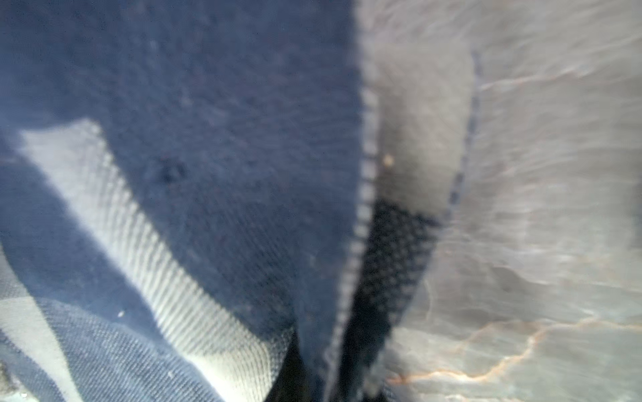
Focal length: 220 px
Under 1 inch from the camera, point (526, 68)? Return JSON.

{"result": false}

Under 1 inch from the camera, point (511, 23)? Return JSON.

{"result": false}

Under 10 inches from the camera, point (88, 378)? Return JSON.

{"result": true}

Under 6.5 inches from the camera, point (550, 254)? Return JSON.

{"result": true}

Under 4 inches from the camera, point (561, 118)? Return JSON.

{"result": true}

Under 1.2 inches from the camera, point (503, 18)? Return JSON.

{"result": false}

